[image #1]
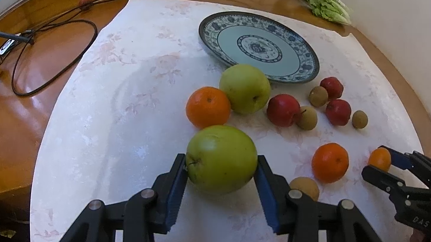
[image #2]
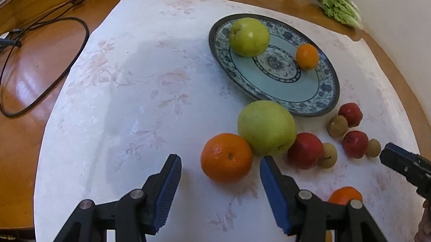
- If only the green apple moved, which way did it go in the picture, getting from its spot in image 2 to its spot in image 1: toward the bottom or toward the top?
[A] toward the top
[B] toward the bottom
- B
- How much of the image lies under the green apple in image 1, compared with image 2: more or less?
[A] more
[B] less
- B
